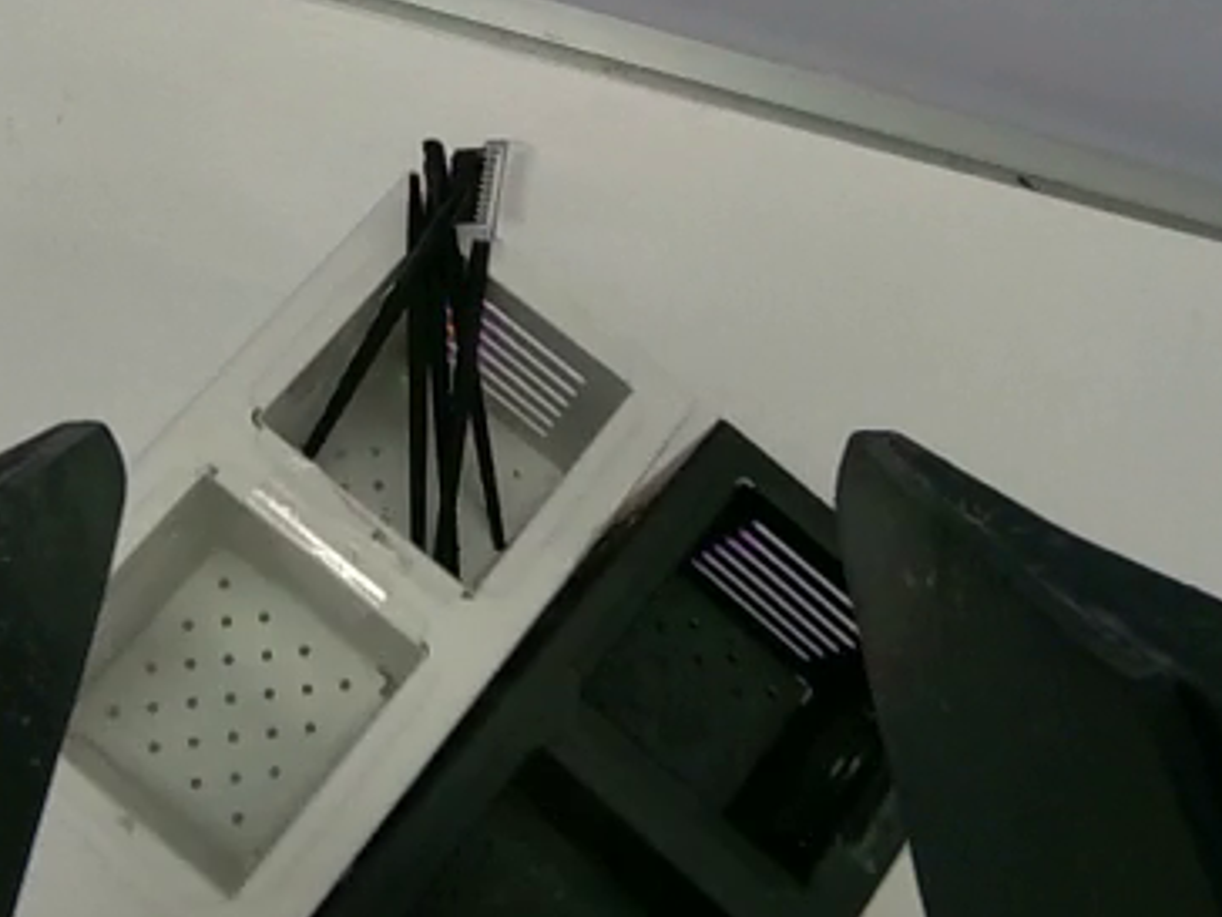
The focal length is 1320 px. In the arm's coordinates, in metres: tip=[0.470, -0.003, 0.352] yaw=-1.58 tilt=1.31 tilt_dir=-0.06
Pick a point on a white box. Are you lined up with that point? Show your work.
White box: pixel (223, 485)
Going straight down, the gripper lands at: (326, 732)
Offset right in the image ≈ -0.035 m
Offset up in the image ≈ 0.050 m
Image right, in the arm's axes = (cos(yaw), sin(yaw)) = (cos(-1.58), sin(-1.58)) = (-0.009, -1.000)
Image up, in the arm's axes = (-sin(yaw), cos(yaw)) = (1.000, -0.009)
Move = offset right × image right + offset up × image up = -0.035 × (-0.009, -1.000) + 0.050 × (1.000, -0.009) = (0.050, 0.035) m
Goal = tip + move = (0.470, -0.003) + (0.050, 0.035) = (0.520, 0.032) m
Length of the move = √(0.050² + 0.035²) = 0.061 m
Lined up (within 0.02 m)? 0.061 ≥ 0.02, so no
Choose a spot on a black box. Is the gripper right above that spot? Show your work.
Black box: pixel (609, 821)
Going straight down, the gripper lands at: (326, 732)
Offset right in the image ≈ 0.073 m
Offset up in the image ≈ -0.029 m
Image right, in the arm's axes = (cos(yaw), sin(yaw)) = (cos(-1.58), sin(-1.58)) = (-0.009, -1.000)
Image up, in the arm's axes = (-sin(yaw), cos(yaw)) = (1.000, -0.009)
Move = offset right × image right + offset up × image up = 0.073 × (-0.009, -1.000) + (-0.029) × (1.000, -0.009) = (-0.030, -0.073) m
Goal = tip + move = (0.470, -0.003) + (-0.030, -0.073) = (0.440, -0.076) m
Length of the move = √((-0.030)² + (-0.073)²) = 0.079 m
Lined up (within 0.02 m)? 0.079 ≥ 0.02, so no
